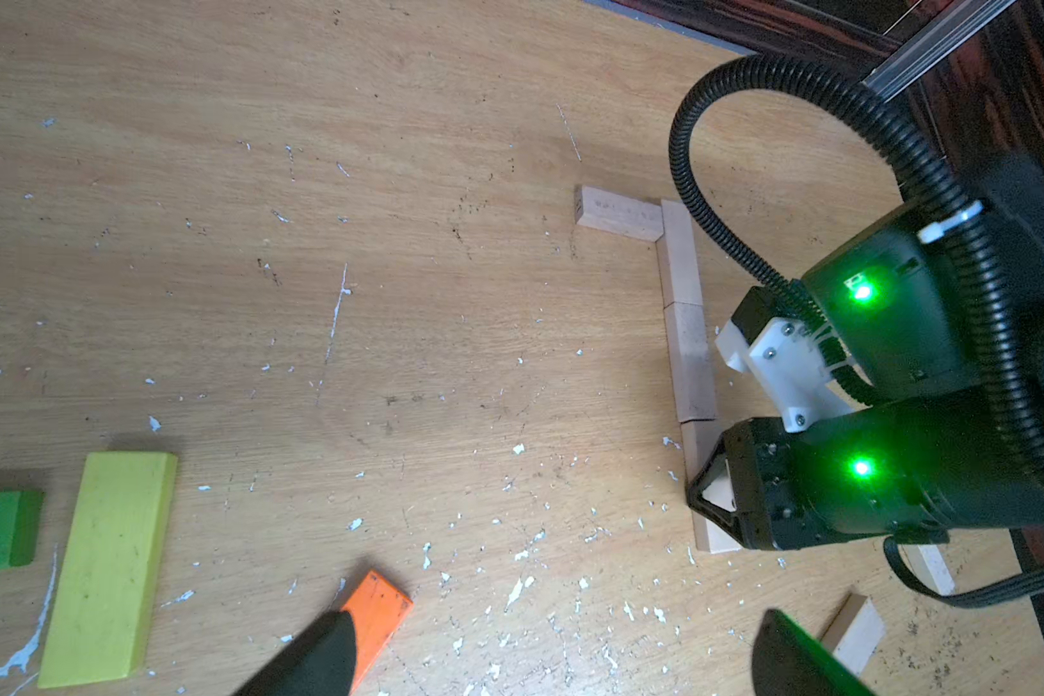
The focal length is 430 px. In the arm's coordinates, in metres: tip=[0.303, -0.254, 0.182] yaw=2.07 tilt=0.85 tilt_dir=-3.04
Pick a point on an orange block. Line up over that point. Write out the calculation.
Orange block: pixel (376, 614)
Going straight down, the gripper lands at: (422, 569)
Offset right in the picture ≈ -0.023 m
Offset up in the picture ≈ -0.018 m
Picture right, in the arm's axes = (cos(yaw), sin(yaw)) = (cos(2.07), sin(2.07)) = (-0.479, 0.878)
Picture up, in the arm's axes = (-sin(yaw), cos(yaw)) = (-0.878, -0.479)
Move = offset right × picture right + offset up × picture up = -0.023 × (-0.479, 0.878) + (-0.018) × (-0.878, -0.479) = (0.027, -0.012) m
New position = tip + move = (0.303, -0.254) + (0.027, -0.012) = (0.330, -0.266) m
Length of the move = √(0.027² + (-0.012)²) = 0.030 m
Lined up before the move (within 0.02 m)? 0.030 ≥ 0.02, so no
